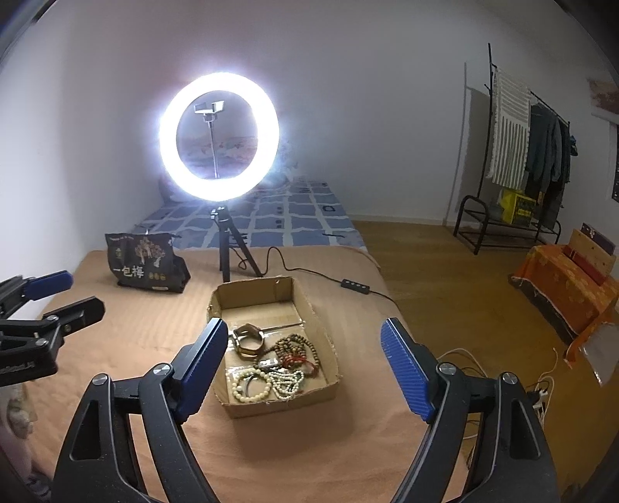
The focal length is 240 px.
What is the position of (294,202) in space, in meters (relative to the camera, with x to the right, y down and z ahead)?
(-0.050, -0.275, 1.177)

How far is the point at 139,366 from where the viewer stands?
31.8 centimetres

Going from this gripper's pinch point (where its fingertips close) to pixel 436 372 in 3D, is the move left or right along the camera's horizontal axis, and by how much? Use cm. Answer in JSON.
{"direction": "right", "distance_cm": 4.9}

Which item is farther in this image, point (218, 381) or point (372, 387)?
point (372, 387)

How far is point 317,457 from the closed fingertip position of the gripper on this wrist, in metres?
0.245

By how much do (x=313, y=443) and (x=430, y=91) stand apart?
210.9 centimetres

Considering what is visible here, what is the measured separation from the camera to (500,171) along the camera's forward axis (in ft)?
4.097

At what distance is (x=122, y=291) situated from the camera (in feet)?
1.603

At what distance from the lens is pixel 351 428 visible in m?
0.266

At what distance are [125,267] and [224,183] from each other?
351mm

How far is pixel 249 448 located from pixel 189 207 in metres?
1.126

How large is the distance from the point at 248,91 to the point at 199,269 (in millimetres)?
463

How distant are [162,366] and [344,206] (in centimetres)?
181.6

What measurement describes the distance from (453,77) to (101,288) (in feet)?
8.161

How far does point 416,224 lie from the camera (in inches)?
73.28

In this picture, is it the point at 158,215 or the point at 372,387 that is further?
the point at 158,215

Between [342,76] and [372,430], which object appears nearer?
[372,430]

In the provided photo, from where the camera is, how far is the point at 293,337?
1.320 ft

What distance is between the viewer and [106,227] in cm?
70.6

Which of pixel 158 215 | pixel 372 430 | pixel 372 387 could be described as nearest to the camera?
pixel 372 430

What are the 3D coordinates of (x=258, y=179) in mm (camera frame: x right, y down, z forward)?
(-86, -144, 422)

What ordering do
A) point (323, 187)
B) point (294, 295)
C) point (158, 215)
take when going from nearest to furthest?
point (294, 295) < point (158, 215) < point (323, 187)

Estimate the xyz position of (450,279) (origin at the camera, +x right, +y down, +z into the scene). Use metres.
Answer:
(0.834, 0.130, 1.174)

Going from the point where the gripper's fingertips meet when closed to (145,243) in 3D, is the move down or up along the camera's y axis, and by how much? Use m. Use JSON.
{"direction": "up", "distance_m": 0.067}

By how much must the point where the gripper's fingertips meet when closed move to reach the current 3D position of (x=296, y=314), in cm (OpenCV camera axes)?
(-1.8, 7.8, 33.6)

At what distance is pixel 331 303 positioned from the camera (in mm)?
509

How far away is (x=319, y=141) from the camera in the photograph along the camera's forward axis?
60.50 inches
